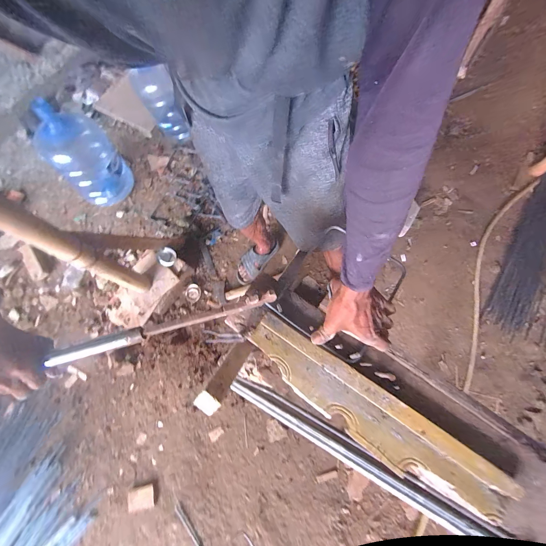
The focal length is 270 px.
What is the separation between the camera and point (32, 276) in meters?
1.337

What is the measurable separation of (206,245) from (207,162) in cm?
79.5

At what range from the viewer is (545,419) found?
1178 mm

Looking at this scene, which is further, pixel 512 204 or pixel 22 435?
pixel 512 204

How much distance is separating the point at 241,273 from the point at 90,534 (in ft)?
3.779

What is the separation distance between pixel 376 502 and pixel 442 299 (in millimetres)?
921

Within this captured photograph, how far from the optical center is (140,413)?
1.127 metres

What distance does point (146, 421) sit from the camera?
3.653ft

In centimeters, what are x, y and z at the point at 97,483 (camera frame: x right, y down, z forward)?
(-68.5, 81.9, 104.6)

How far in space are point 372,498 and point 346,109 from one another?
1.311 meters

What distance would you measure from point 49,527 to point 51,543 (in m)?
0.057

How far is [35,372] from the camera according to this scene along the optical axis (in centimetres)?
39.0

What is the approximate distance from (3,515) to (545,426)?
7.383 ft

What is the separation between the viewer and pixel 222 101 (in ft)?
1.370

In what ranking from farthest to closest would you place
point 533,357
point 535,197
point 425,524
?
point 535,197 > point 533,357 > point 425,524

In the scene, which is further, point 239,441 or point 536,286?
point 536,286

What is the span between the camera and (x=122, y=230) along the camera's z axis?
4.828 ft

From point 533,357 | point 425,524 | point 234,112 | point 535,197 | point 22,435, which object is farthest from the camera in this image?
point 535,197

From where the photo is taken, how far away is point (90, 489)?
3.415 feet

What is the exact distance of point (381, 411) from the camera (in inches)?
16.37

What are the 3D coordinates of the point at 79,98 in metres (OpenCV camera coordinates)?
(-1.222, -1.106, 1.698)

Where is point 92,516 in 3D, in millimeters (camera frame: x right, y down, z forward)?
(-681, 920, 1012)

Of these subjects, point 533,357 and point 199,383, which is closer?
point 199,383
